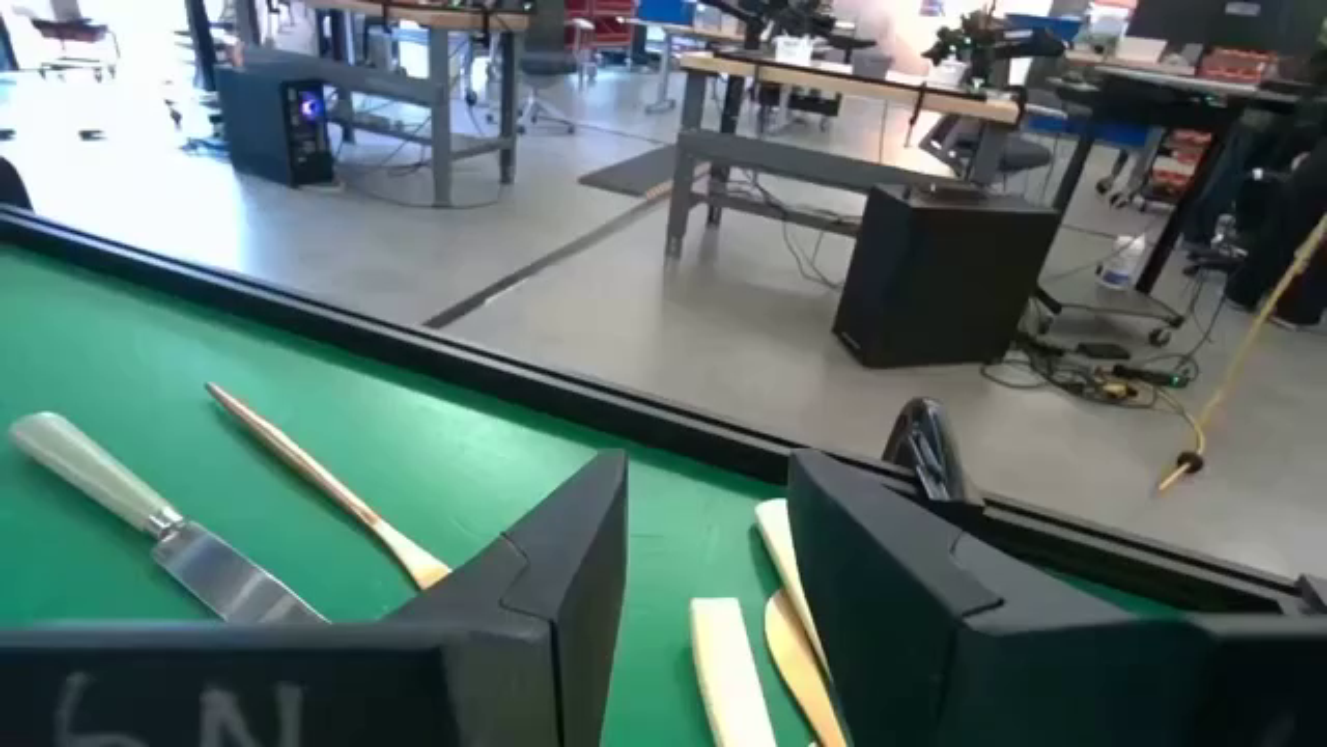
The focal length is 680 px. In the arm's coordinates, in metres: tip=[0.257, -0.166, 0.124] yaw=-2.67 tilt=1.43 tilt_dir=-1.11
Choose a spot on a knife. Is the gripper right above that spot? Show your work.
Knife: pixel (218, 573)
Going straight down, the gripper lands: below the picture
Error right in the picture ≈ -0.160 m
Error up in the picture ≈ 0.088 m
Picture right, in the arm's axes = (cos(yaw), sin(yaw)) = (cos(-2.67), sin(-2.67)) = (-0.891, -0.454)
Picture up, in the arm's axes = (-sin(yaw), cos(yaw)) = (0.454, -0.891)
Move = error right × picture right + error up × picture up = -0.160 × (-0.891, -0.454) + 0.088 × (0.454, -0.891) = (0.183, -0.006) m
New position = tip + move = (0.257, -0.166) + (0.183, -0.006) = (0.440, -0.172) m
Length of the move = √(0.183² + (-0.006)²) = 0.183 m
Lined up (within 0.02 m)? 0.183 ≥ 0.02, so no
